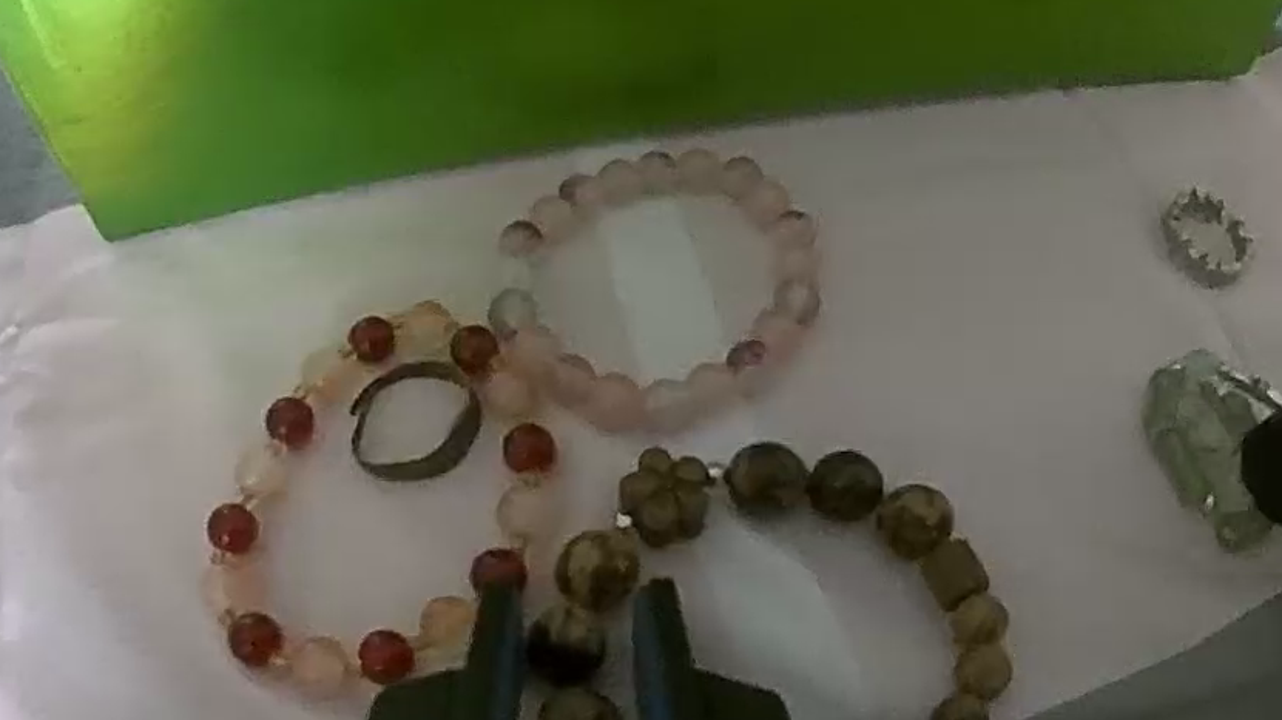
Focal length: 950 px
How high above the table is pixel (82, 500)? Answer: 0.000 m
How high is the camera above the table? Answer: 0.129 m
